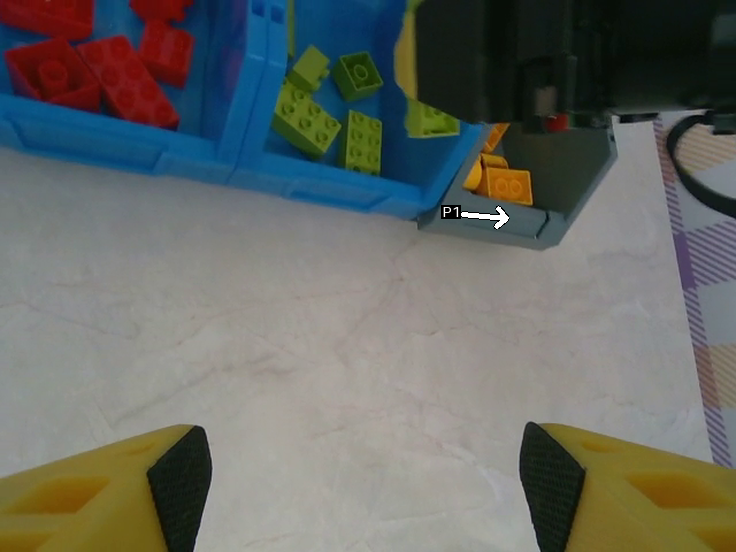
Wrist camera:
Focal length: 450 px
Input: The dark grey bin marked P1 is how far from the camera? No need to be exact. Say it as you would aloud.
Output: thirty-eight centimetres
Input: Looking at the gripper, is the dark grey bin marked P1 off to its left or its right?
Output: right
